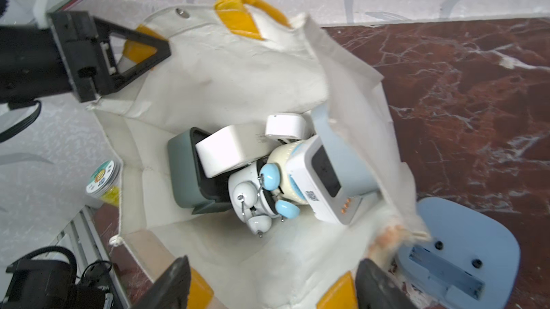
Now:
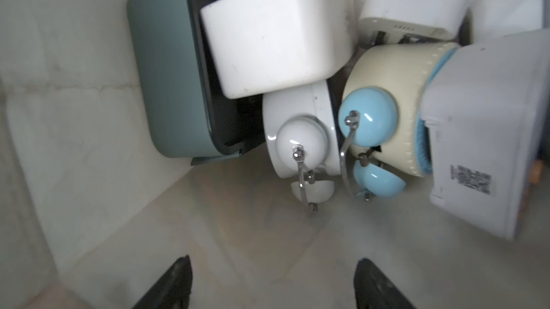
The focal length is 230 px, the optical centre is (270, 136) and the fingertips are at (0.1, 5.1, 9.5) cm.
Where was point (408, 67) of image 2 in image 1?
[283, 152]
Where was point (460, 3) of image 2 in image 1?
[299, 126]
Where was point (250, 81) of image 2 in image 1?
[216, 169]
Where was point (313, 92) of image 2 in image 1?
[249, 170]
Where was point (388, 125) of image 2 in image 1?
[277, 178]
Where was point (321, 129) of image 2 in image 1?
[253, 186]
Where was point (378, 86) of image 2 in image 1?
[274, 162]
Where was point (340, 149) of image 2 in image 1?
[263, 194]
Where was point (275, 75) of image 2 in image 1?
[223, 164]
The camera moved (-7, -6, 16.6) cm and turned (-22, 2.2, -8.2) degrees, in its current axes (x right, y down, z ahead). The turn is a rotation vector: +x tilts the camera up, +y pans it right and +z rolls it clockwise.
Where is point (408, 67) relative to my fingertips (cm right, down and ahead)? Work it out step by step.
Match in image 1: (283, 152)
Lens distortion: small
Corrected for the turn = (283, 152) rotated by (22, -2.2, 8.2) degrees = (279, 63)
Parallax in x = 279 - 408 = -129 px
Pixels from centre = 279 - 270 = 9 px
Depth = (focal length * move right - pixels from centre * move ahead) / parallax = (230 * (-7) - 9 * 16.6) / (-129) = (-1610 - 149.4) / (-129) = -1759.4 / (-129) = 13.6 cm
Right of the camera ~ 8.2 cm
Down from the camera ~ -3.8 cm
Offset = (right, down, depth) - fingertips = (8.2, -3.8, 13.6) - (0.1, 5.1, 9.5) = (8.1, -8.9, 4.1) cm
Would closing now pinch that exact spot? no
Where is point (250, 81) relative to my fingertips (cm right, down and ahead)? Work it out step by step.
Match in image 1: (216, 169)
Lens distortion: small
Corrected for the turn = (216, 169) rotated by (22, -2.2, 8.2) degrees = (207, 70)
Parallax in x = 207 - 250 = -43 px
Pixels from centre = 207 - 270 = -63 px
Depth = (focal length * move right - pixels from centre * move ahead) / parallax = (230 * (-7) - (-63) * 16.6) / (-43) = (-1610 - (-1045.8)) / (-43) = -564.2 / (-43) = 13.1 cm
Right of the camera ~ -1.1 cm
Down from the camera ~ -2.9 cm
Offset = (right, down, depth) - fingertips = (-1.1, -2.9, 13.1) - (0.1, 5.1, 9.5) = (-1.2, -8.0, 3.6) cm
Would closing now pinch that exact spot? no
